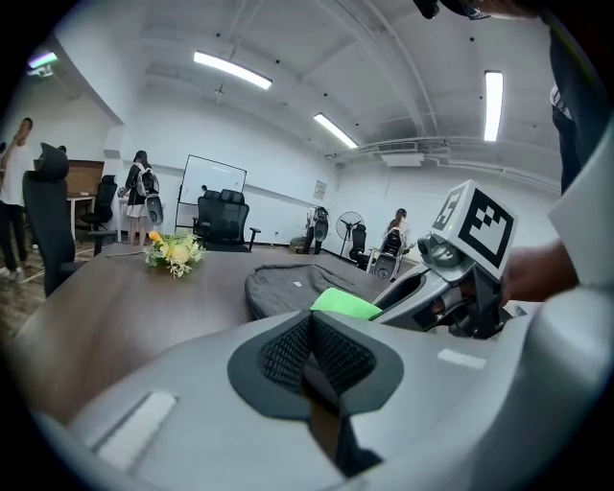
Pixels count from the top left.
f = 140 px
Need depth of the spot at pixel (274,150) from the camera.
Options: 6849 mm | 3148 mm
3148 mm
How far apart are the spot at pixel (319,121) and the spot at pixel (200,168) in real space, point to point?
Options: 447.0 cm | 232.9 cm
232.9 cm
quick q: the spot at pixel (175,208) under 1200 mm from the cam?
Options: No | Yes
No
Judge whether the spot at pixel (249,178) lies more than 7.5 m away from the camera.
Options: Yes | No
No
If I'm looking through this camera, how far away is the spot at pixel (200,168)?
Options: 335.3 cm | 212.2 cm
212.2 cm
